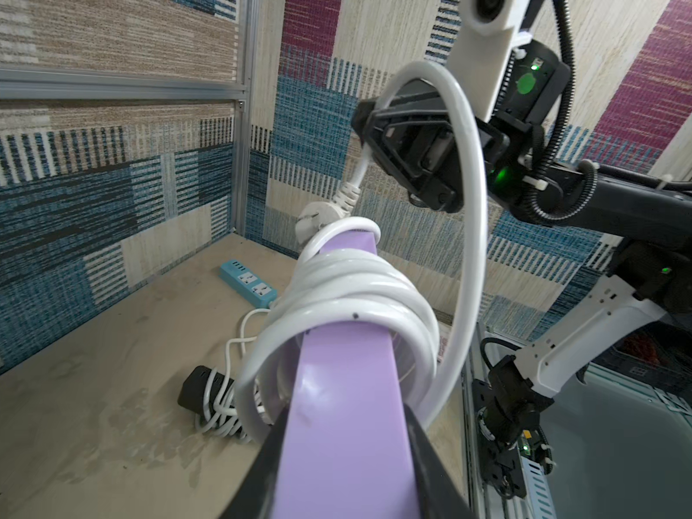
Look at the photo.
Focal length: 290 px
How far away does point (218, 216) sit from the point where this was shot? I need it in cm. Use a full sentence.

The camera is separated from point (218, 216) by 82.5 centimeters.

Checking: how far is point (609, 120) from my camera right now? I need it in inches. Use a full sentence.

The z-distance from the camera to point (609, 120) is 21.6 inches.

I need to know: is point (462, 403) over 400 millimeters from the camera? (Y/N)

Y

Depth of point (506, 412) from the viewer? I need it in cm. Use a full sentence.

Measured from the camera, point (506, 412) is 48.6 centimeters away.

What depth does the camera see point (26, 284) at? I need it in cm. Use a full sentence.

The z-distance from the camera to point (26, 284) is 44.1 centimeters.

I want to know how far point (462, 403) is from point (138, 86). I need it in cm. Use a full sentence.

Taking depth into account, point (462, 403) and point (138, 86) are 79.3 centimeters apart.

